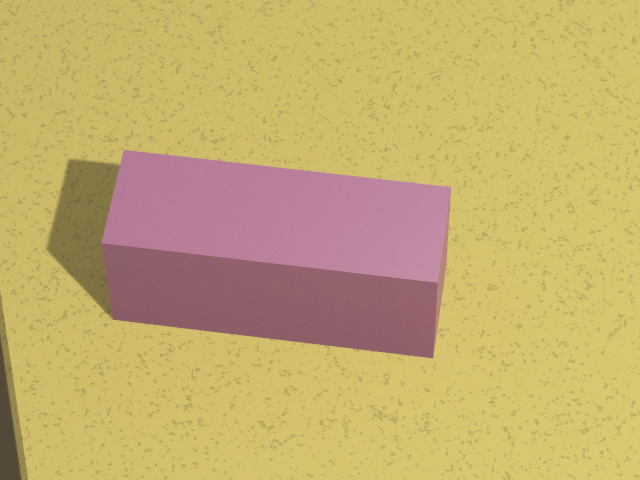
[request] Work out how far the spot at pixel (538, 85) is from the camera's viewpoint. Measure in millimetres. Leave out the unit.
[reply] 766
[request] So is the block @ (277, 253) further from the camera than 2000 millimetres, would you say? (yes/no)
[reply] No
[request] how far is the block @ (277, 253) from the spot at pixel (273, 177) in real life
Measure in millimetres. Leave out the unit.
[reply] 27
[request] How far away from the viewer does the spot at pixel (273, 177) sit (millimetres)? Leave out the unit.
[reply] 695
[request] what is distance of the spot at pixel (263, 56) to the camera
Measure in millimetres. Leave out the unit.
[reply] 773
